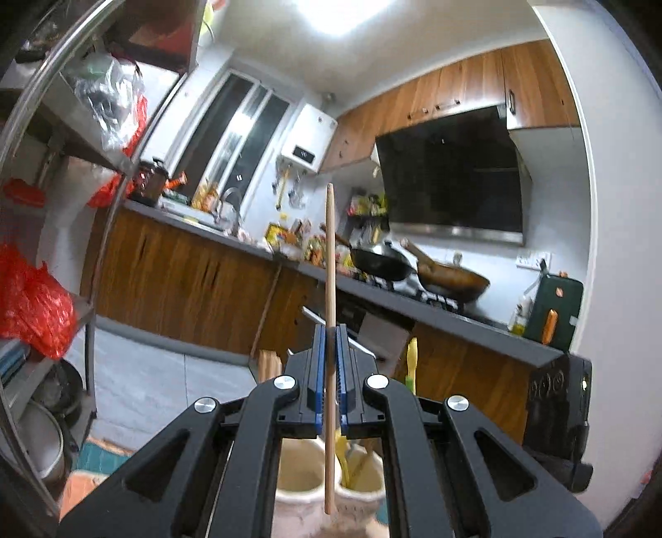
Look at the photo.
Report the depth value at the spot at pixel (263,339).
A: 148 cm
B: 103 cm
A
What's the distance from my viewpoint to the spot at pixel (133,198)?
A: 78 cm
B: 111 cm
B
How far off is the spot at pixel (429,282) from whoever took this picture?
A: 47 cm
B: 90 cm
B
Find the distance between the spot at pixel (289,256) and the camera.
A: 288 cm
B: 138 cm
B
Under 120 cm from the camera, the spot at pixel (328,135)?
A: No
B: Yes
A
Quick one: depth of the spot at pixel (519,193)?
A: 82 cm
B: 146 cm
A
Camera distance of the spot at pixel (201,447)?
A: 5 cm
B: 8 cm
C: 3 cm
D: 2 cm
A
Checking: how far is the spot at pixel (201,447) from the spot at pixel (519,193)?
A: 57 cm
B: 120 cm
B
